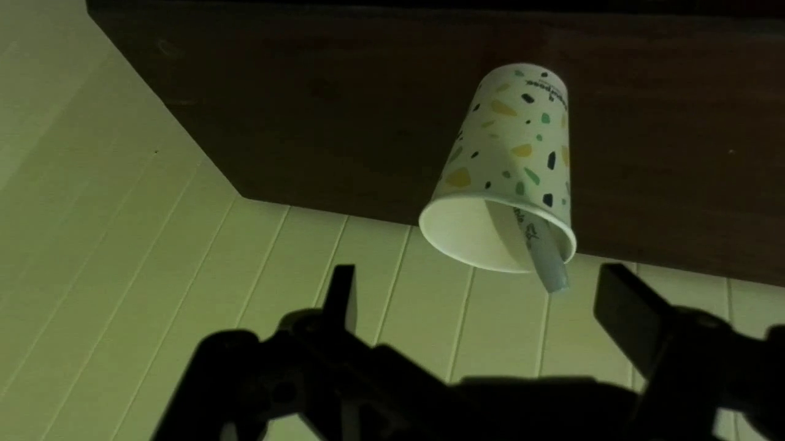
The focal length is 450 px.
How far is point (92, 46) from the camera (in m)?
0.815
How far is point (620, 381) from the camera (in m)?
0.428
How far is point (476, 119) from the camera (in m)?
0.268
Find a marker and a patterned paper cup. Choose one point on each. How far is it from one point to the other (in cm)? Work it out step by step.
Marker: pixel (547, 258), depth ≈ 25.7 cm
Patterned paper cup: pixel (521, 147), depth ≈ 24.4 cm
Difference in the image plane ≈ 6.4 cm
Depth difference = 25.7 - 24.4 = 1.3 cm
Distance = √(difference in the image plane² + depth difference²) = √(6.4² + 1.3²) = 6.5 cm
